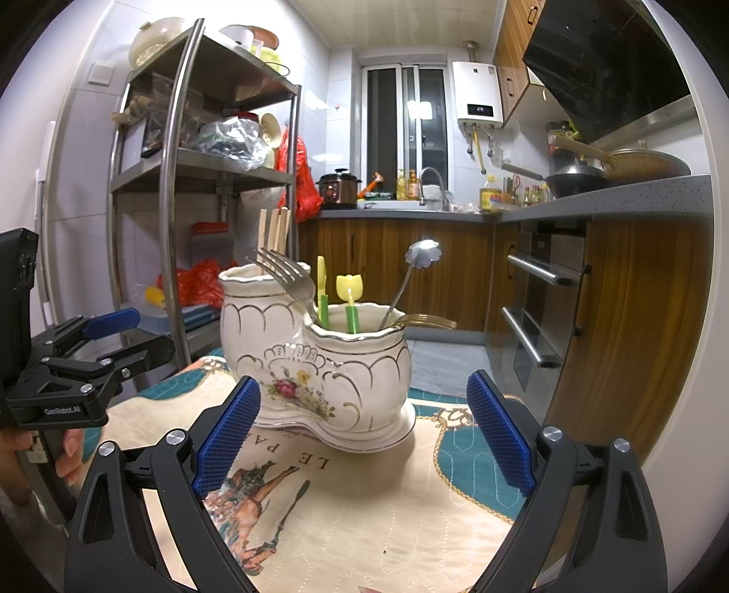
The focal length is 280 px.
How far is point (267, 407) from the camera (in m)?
0.23
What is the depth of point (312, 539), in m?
0.13
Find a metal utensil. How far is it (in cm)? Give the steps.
Location: (300, 285)
Edge pixels: (284, 290), (304, 269)
Size in pixels = sqrt((304 - 284)^2 + (290 - 269)^2) = 29 px
Physical size: about 2.2 cm
Depth = focal length * physical size / size in pixels = 280 * 2.2 / 29 = 21.2 cm
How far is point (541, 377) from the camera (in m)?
0.65
